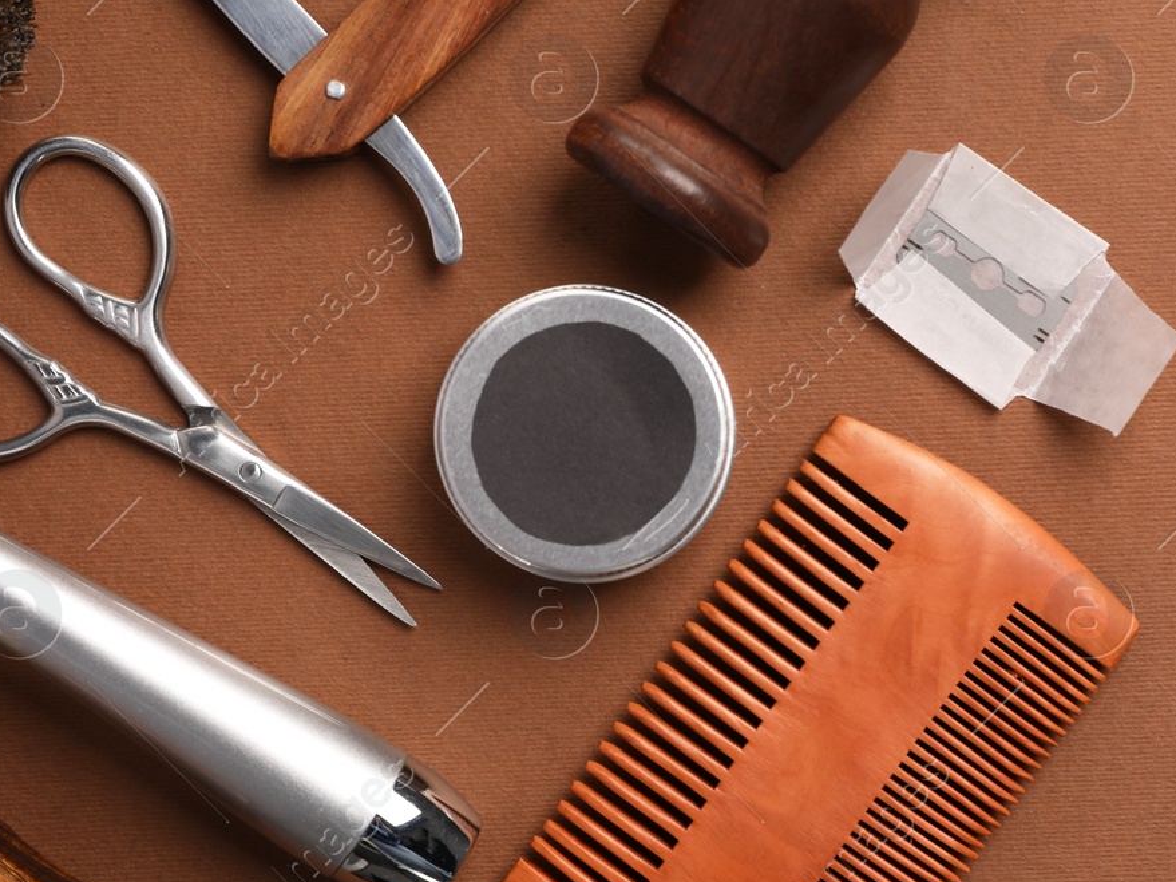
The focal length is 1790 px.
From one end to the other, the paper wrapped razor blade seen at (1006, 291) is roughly 5.8 cm.
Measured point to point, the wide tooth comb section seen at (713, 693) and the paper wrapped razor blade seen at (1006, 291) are 8.5 cm apart.
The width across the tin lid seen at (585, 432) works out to 4.9 cm.
